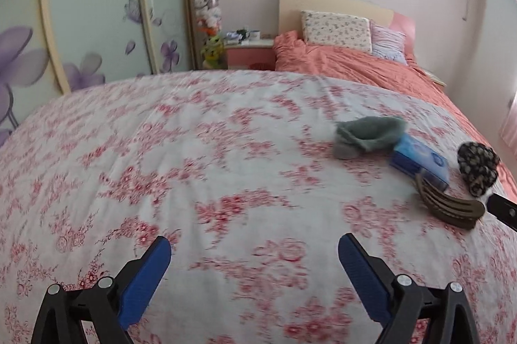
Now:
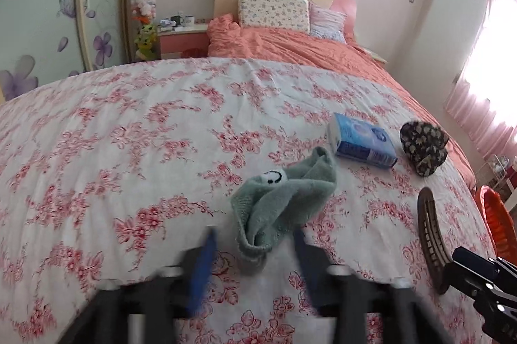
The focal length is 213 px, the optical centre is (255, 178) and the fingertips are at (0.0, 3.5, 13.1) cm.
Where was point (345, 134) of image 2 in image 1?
[407, 152]
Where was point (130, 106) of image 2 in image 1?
[212, 108]
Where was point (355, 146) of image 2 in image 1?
[416, 163]
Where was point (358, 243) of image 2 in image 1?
[415, 249]
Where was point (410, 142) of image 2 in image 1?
[466, 163]
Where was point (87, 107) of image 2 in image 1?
[167, 103]
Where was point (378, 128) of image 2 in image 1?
[437, 148]
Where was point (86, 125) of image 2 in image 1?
[167, 119]
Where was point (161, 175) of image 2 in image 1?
[245, 170]
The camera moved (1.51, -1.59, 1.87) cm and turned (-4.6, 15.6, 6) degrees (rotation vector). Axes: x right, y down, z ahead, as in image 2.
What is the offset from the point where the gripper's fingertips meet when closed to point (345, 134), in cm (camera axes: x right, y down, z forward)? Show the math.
Match in image 1: (407, 152)
Lens distortion: too large to triangulate
Depth ≈ 19.3 cm
Right of the camera ≈ 8.9 cm
Down from the camera ≈ -4.4 cm
Offset = (right, down, depth) - fingertips = (8.9, -4.4, 19.3) - (0.0, 3.5, 13.1) = (8.9, -7.9, 6.2) cm
Would closing now pinch that exact spot? no
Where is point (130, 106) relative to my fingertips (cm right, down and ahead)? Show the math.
Match in image 1: (212, 108)
Lens distortion: too large to triangulate
Depth ≈ 20.7 cm
Right of the camera ≈ -14.6 cm
Down from the camera ≈ -8.4 cm
Offset = (right, down, depth) - fingertips = (-14.6, -8.4, 20.7) - (0.0, 3.5, 13.1) = (-14.6, -11.9, 7.6) cm
Would closing now pinch that exact spot? no
